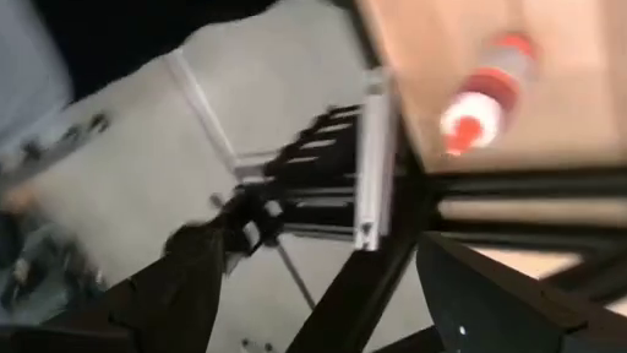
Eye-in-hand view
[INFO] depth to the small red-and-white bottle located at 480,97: 230 mm
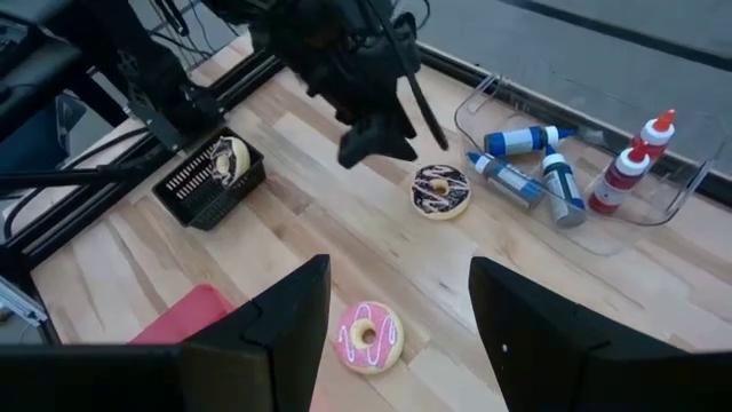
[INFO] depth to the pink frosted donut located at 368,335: 443 mm
